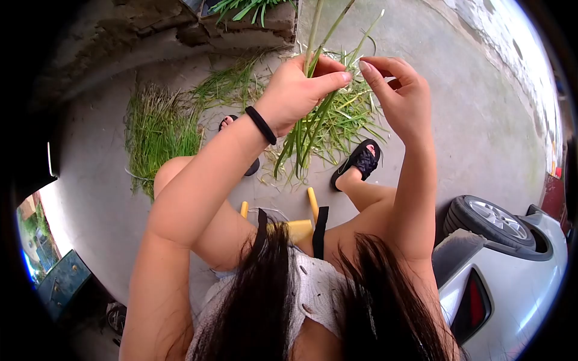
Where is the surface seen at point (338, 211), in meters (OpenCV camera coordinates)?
(0.182, 0.138, 0.803)

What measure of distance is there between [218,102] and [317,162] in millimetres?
480

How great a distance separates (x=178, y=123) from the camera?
2.202ft

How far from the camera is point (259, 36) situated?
491 mm

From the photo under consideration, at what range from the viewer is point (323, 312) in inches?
7.44

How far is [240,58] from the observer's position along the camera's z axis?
0.594 m

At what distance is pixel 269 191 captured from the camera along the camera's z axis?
76.8 cm

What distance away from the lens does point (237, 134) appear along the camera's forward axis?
6.88 inches

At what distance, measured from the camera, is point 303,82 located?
16.5 centimetres

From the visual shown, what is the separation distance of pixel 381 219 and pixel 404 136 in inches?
7.31

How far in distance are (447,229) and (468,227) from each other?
7.74 inches

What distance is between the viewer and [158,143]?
2.142 feet

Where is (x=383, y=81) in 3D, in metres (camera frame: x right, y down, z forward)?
(0.097, -0.111, 0.170)

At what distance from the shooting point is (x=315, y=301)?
21.4 centimetres

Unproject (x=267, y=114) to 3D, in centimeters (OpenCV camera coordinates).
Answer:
(-2.9, -6.4, 16.9)
